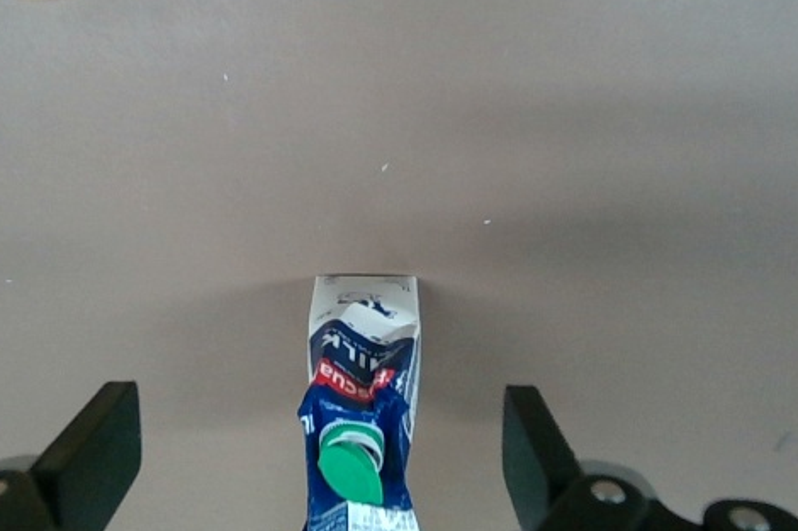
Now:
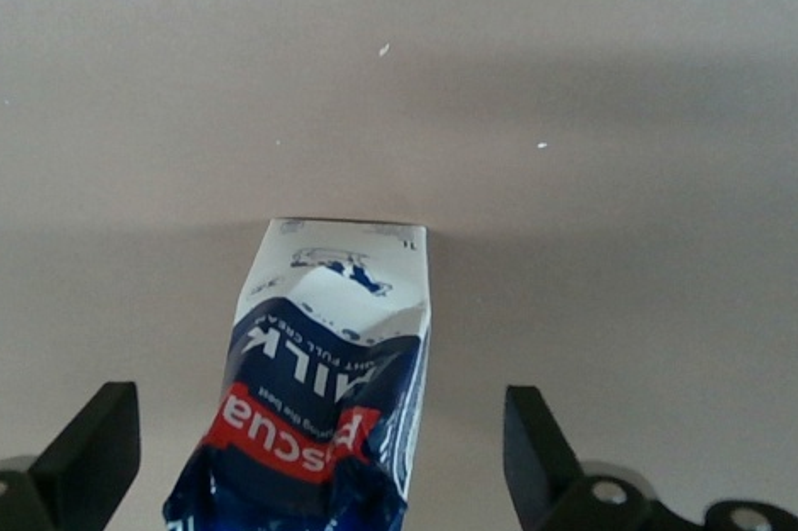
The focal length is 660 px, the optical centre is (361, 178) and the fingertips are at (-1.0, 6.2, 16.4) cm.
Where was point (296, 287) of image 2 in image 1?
[343, 314]
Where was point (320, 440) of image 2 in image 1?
[365, 386]
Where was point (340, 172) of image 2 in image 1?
[359, 244]
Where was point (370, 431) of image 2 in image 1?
[391, 379]
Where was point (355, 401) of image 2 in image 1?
[381, 367]
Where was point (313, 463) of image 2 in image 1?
[363, 395]
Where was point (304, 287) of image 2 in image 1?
[347, 314]
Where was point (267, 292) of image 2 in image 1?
[328, 317]
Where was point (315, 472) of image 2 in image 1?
[365, 398]
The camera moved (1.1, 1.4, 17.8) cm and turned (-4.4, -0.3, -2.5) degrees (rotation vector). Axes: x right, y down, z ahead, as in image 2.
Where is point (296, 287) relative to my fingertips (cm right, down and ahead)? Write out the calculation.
In image 1: (343, 314)
Lens distortion: small
Without the rotation = (343, 314) rotated by (4.4, 0.3, 2.5) degrees = (342, 261)
Disparity in x = 342 - 296 = 46 px
Pixels from centre = 342 - 361 = -19 px
Depth = (focal length * move right - pixels from centre * move ahead) / disparity = (660 * 1.1 - (-19) * 17.8) / 46 = (726 - (-338.2)) / 46 = 1064.2 / 46 = 23.1 cm
Right of the camera = (x - centre x) * depth / focal length = (296 - 361) * 23.1 / 660 = -2.3 cm
Down from the camera = (y - centre y) * depth / focal length = (287 - 178) * 23.1 / 660 = 3.8 cm
Offset = (right, down, depth) - fingertips = (-2.3, 3.8, 23.1) - (-1.0, 6.2, 16.4) = (-1.3, -2.4, 6.7) cm
If I closed now, would that point be between the fingertips? no
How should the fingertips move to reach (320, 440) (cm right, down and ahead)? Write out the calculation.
In image 1: (365, 386)
Lens distortion: small
Without the rotation = (365, 386) rotated by (4.4, 0.3, 2.5) degrees = (361, 332)
Disparity in y = 332 - 440 = -108 px
Pixels from centre = 332 - 178 = 154 px
Depth = (focal length * move down - pixels from centre * move ahead) / disparity = (660 * 1.4 - 154 * 17.8) / (-108) = (924 - 2741.2) / (-108) = -1817.2 / (-108) = 16.8 cm
Right of the camera = (x - centre x) * depth / focal length = (320 - 361) * 16.8 / 660 = -1.0 cm
Down from the camera = (y - centre y) * depth / focal length = (440 - 178) * 16.8 / 660 = 6.7 cm
Offset = (right, down, depth) - fingertips = (-1.0, 6.7, 16.8) - (-1.0, 6.2, 16.4) = (0.0, 0.5, 0.4) cm
If I closed now, would that point be between the fingertips? yes
